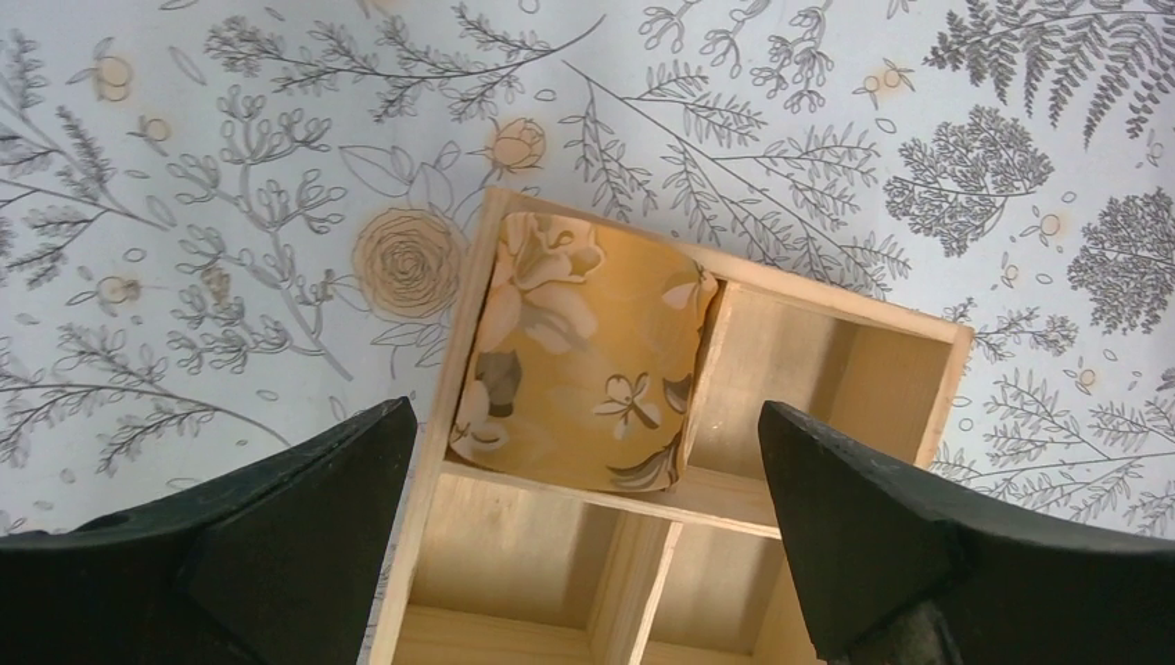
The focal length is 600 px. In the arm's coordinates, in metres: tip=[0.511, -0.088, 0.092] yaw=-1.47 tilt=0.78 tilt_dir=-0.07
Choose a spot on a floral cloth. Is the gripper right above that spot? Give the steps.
Floral cloth: at (597, 298)
Going straight down, the gripper lands at: (581, 413)
Error right in the picture ≈ 0.004 m
Error up in the picture ≈ 0.029 m
Picture right, in the arm's axes = (cos(yaw), sin(yaw)) = (cos(-1.47), sin(-1.47)) = (0.101, -0.995)
Picture up, in the arm's axes = (-sin(yaw), cos(yaw)) = (0.995, 0.101)
Move = error right × picture right + error up × picture up = 0.004 × (0.101, -0.995) + 0.029 × (0.995, 0.101) = (0.029, -0.001) m
Goal = tip + move = (0.511, -0.088) + (0.029, -0.001) = (0.540, -0.089) m
Length of the move = √(0.029² + (-0.001)²) = 0.029 m
Lined up (within 0.02 m)? 0.029 ≥ 0.02, so no
